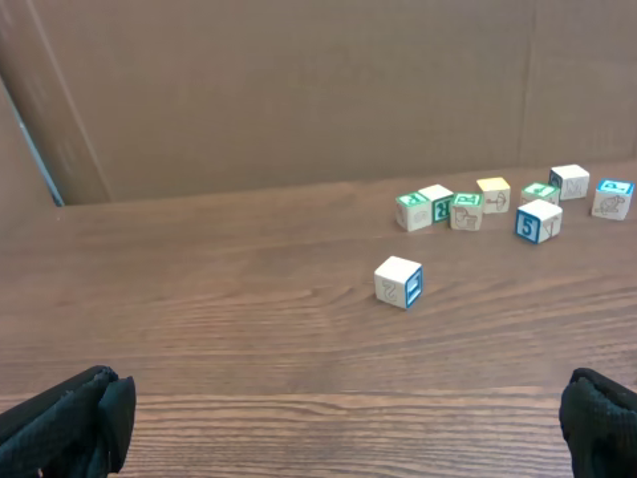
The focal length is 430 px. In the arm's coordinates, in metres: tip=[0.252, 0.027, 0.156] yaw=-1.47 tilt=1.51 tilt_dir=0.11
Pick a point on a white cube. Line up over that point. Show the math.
White cube: at (400, 279)
Where the gripper would land: below the image
Error right in the image ≈ 0.041 m
Error up in the image ≈ 0.225 m
Image right, in the arm's axes = (cos(yaw), sin(yaw)) = (cos(-1.47), sin(-1.47)) = (0.101, -0.995)
Image up, in the arm's axes = (-sin(yaw), cos(yaw)) = (0.995, 0.101)
Move = error right × image right + error up × image up = 0.041 × (0.101, -0.995) + 0.225 × (0.995, 0.101) = (0.228, -0.018) m
New position = tip + move = (0.252, 0.027) + (0.228, -0.018) = (0.480, 0.009) m
Length of the move = √(0.228² + (-0.018)²) = 0.229 m
Lined up already (within 0.02 m)? 0.229 ≥ 0.02, so no
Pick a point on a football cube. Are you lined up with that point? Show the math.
Football cube: at (538, 214)
Where the gripper would land: below the image
Error right in the image ≈ 0.184 m
Error up in the image ≈ 0.304 m
Image right, in the arm's axes = (cos(yaw), sin(yaw)) = (cos(-1.47), sin(-1.47)) = (0.101, -0.995)
Image up, in the arm's axes = (-sin(yaw), cos(yaw)) = (0.995, 0.101)
Move = error right × image right + error up × image up = 0.184 × (0.101, -0.995) + 0.304 × (0.995, 0.101) = (0.321, -0.152) m
New position = tip + move = (0.252, 0.027) + (0.321, -0.152) = (0.573, -0.125) m
Length of the move = √(0.321² + (-0.152)²) = 0.355 m
Lined up (within 0.02 m)? 0.355 ≥ 0.02, so no
